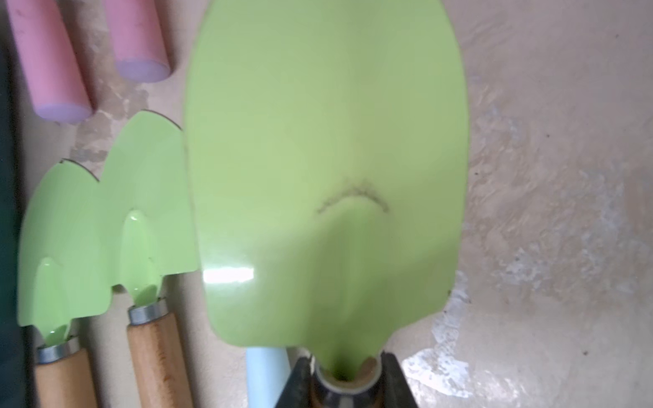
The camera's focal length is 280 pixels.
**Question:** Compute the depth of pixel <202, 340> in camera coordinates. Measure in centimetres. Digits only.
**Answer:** 16.9

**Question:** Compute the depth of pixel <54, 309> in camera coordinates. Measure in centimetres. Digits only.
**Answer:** 17.6

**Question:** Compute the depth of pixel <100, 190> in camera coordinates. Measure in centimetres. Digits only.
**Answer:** 18.9

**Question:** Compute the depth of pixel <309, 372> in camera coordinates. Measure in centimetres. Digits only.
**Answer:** 8.5

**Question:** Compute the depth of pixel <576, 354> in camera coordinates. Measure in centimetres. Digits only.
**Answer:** 11.8

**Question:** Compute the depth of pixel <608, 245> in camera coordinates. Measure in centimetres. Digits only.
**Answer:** 11.7

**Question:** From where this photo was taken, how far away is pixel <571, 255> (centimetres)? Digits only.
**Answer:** 12.1

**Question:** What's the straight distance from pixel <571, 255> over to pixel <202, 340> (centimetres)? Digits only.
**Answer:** 19.9

